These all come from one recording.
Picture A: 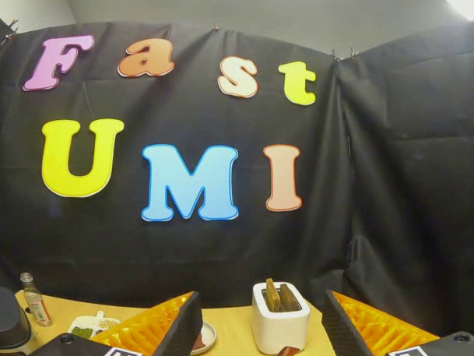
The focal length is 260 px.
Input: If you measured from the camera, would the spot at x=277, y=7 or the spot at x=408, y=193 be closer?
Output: The spot at x=408, y=193
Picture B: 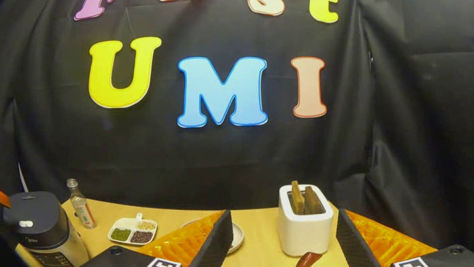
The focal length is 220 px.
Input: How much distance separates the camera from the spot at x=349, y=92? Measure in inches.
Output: Around 37.4 inches
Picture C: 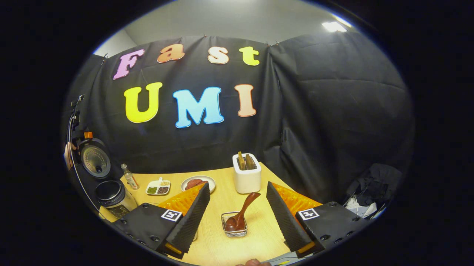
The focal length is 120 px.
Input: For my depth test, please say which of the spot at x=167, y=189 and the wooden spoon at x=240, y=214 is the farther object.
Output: The spot at x=167, y=189
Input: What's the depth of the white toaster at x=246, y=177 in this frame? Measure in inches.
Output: Around 20.1 inches
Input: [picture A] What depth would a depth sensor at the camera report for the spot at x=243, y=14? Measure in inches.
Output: Around 43.9 inches
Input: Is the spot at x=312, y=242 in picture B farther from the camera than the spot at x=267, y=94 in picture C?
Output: No
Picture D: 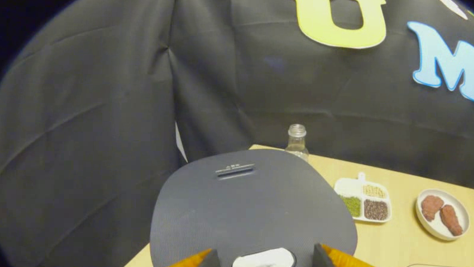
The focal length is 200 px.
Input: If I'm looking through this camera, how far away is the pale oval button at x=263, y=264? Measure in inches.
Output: Around 5.1 inches
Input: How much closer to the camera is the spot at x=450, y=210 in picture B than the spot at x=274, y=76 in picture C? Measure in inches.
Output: 20.6 inches
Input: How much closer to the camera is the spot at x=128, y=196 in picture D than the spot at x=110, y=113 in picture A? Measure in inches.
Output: 6.1 inches
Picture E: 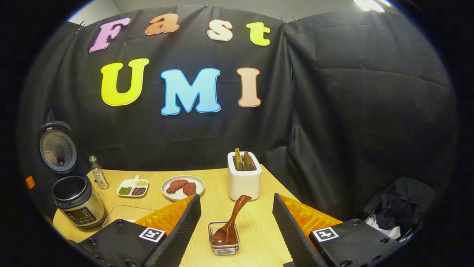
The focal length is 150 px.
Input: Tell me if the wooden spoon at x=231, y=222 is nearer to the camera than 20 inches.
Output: Yes
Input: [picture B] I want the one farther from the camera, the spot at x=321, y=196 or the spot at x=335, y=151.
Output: The spot at x=335, y=151
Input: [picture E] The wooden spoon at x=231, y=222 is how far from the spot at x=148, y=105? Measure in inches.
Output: Around 31.6 inches
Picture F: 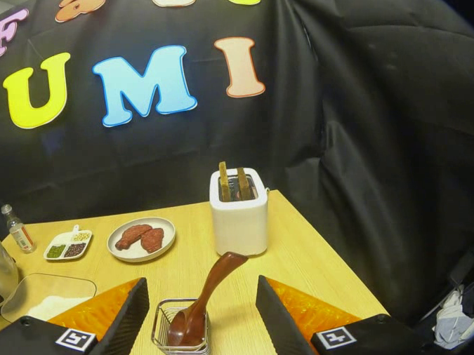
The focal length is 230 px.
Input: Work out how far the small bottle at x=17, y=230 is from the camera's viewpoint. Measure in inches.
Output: Around 17.8 inches
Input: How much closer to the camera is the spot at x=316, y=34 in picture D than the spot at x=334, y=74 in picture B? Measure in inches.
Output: 16.3 inches
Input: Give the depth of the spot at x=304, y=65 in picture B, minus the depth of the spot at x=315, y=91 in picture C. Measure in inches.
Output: 7.9 inches
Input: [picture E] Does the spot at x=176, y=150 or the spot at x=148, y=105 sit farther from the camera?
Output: The spot at x=176, y=150
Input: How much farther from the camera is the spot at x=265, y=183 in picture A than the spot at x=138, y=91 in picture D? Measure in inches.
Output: 12.7 inches
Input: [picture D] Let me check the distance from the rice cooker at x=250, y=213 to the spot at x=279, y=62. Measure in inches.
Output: Around 23.1 inches
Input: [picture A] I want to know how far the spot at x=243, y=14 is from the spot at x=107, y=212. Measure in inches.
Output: Around 51.3 inches
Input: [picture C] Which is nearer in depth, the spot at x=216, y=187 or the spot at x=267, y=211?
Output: The spot at x=267, y=211
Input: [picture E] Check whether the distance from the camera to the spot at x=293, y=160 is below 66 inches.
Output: Yes
